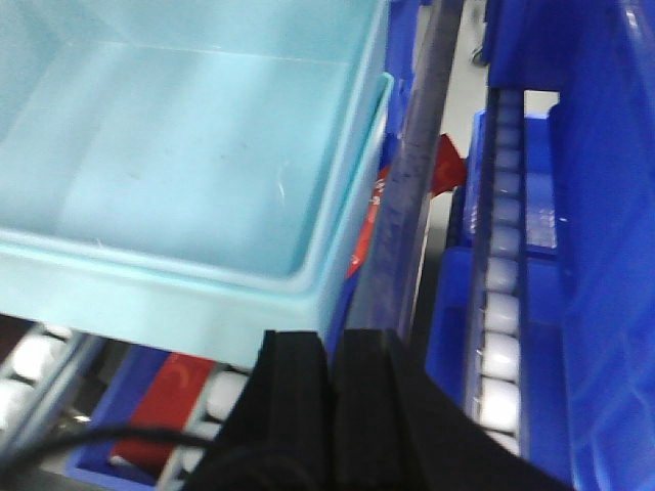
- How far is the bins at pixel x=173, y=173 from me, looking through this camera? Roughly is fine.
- 15 inches
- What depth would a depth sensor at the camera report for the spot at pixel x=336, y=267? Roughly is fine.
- 10 inches
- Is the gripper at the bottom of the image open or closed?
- It appears closed or nearly closed.
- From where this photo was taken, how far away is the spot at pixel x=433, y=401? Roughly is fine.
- 3 inches
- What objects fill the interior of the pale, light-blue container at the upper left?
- None; its visible interior is empty.
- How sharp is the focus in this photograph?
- Somewhat soft and blurry.
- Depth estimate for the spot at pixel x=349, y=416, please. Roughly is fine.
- 3 inches
